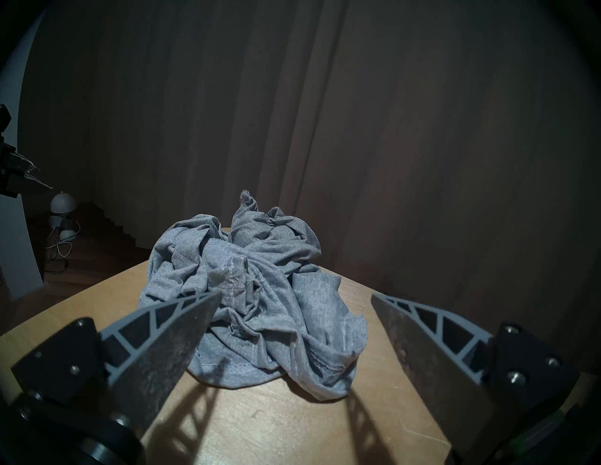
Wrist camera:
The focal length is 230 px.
1. I want to know how far the crumpled heather grey garment located at (253,292) is from the camera. Report lengths in centimetres.
16.6 centimetres
2. I'd like the distance from the camera to pixel (291,145). Report lengths in centimetres.
78.9 centimetres
3. Figure out the depth difference between pixel (156,42) and the closer pixel (284,128)
Report lengths in centimetres.
13.6 centimetres
4. Pixel (254,98) or pixel (379,425), which one's closer?
pixel (379,425)
5. Is pixel (340,301) at a shallower depth than pixel (133,241)? Write 1 for yes and 0 for no.
1
6. Checking: how far is the crumpled heather grey garment located at (253,292) from pixel (291,145)? Report lengths in centimetres.
71.4 centimetres
7. Between pixel (284,128) and pixel (379,425), what's the distance? Report lengths in centimetres.
83.5 centimetres
